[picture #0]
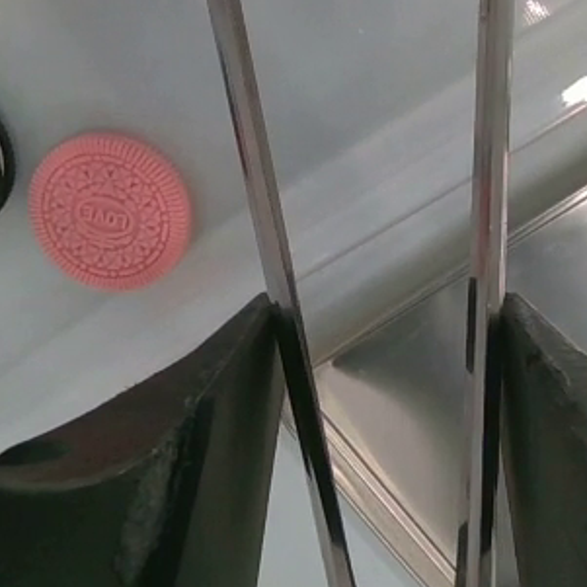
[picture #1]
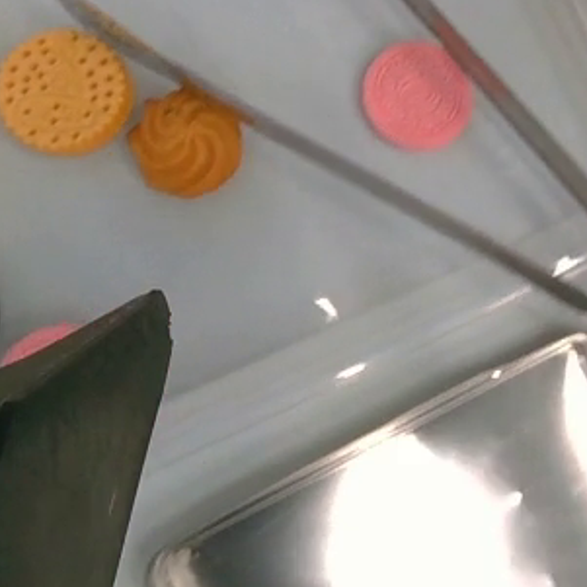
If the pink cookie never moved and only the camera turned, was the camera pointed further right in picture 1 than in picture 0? no
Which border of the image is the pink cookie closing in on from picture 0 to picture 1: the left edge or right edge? right edge
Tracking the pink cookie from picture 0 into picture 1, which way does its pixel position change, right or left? right
